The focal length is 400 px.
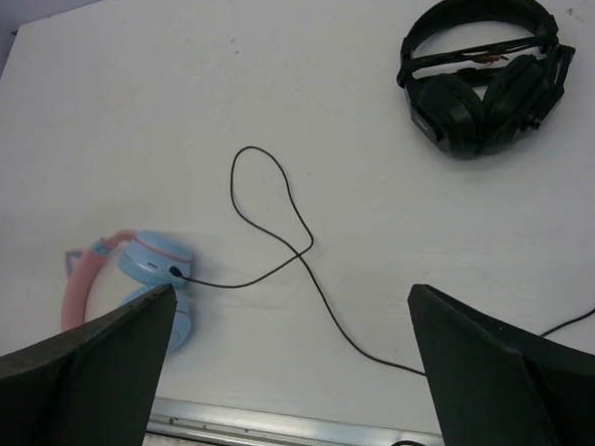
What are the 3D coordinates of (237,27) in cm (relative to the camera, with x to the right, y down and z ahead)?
(-9.3, -30.3, 61.3)

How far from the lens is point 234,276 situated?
46.8cm

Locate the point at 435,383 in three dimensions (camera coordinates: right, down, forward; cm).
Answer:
(4.4, 5.1, 12.3)

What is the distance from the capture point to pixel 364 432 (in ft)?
1.197

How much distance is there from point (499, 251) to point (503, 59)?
0.687ft

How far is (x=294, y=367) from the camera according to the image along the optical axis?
0.408 meters

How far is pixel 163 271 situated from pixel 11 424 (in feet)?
1.253

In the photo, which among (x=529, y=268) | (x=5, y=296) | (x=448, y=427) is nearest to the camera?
(x=448, y=427)

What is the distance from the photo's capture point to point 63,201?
0.618 meters

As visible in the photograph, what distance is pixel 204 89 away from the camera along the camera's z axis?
592mm

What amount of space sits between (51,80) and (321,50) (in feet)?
1.769

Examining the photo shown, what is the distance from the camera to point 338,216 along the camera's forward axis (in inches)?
17.64

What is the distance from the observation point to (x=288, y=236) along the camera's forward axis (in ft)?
1.514

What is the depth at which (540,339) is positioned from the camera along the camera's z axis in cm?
9.1

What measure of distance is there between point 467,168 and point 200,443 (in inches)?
16.02

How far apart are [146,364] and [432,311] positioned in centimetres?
9.1

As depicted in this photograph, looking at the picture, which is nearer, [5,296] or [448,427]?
[448,427]

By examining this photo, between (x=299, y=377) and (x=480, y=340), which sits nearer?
(x=480, y=340)

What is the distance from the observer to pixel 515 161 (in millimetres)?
401

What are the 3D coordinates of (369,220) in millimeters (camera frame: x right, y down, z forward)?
(79, -2, 434)

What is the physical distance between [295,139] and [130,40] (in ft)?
1.350

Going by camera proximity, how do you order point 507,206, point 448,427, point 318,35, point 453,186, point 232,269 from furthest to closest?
point 318,35 → point 232,269 → point 453,186 → point 507,206 → point 448,427
